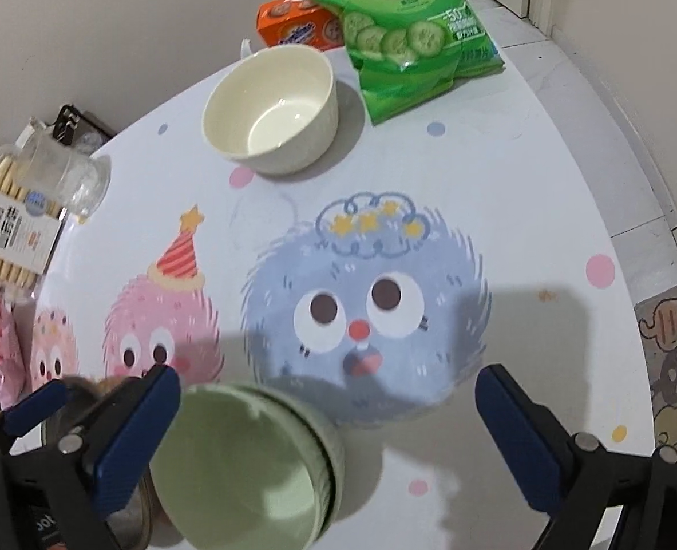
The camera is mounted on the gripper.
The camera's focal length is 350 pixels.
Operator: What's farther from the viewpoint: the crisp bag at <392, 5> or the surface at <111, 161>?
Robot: The surface at <111, 161>
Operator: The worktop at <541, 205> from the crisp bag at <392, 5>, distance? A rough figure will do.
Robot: 0.18m
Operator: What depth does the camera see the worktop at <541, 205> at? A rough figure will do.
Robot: 0.22m
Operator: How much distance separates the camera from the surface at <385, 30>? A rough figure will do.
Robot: 0.21m
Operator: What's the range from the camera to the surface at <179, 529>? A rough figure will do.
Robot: 0.16m
